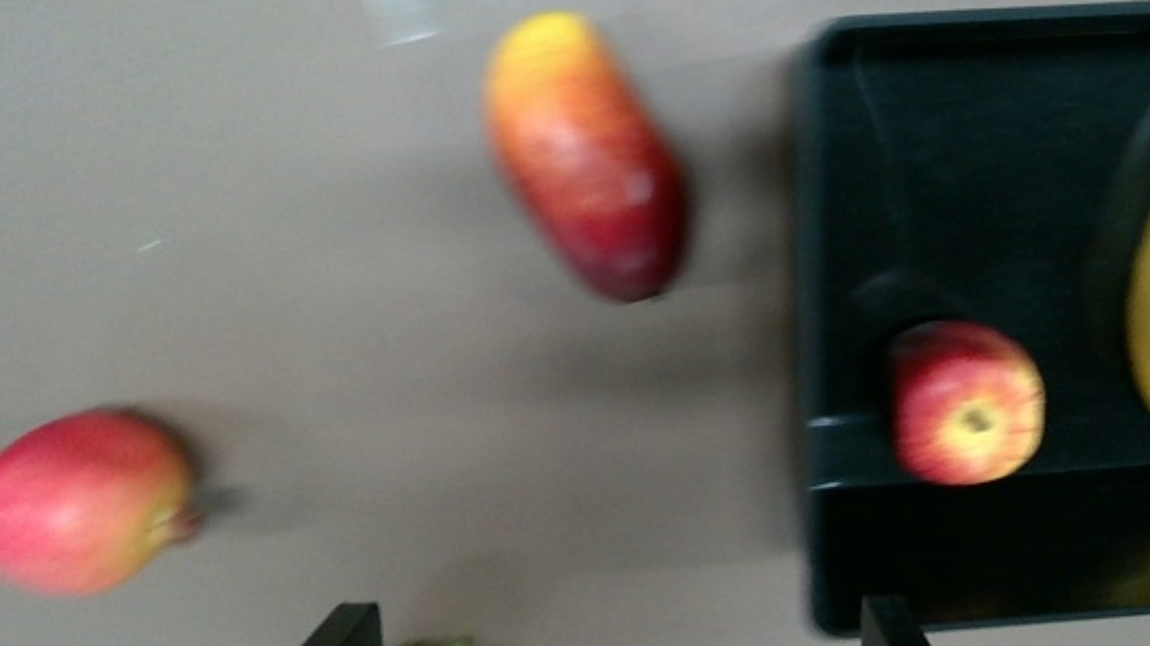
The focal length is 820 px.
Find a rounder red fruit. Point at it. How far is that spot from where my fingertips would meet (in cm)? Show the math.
Where the fingertips would meet: pixel (627, 618), depth ≈ 16.4 cm
Rounder red fruit: pixel (89, 498), depth ≈ 34.0 cm
Forward = object depth - fingertip depth = 34.0 - 16.4 = 17.6 cm
Right of the fingertips ≈ -23.8 cm
Down from the fingertips ≈ 1.7 cm
Straight-line distance = √(forward² + right² + down²) = √(17.6² + (-23.8)² + 1.7²) = 29.6 cm
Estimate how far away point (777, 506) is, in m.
0.424
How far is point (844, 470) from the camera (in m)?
0.418
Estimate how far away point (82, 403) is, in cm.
39.0
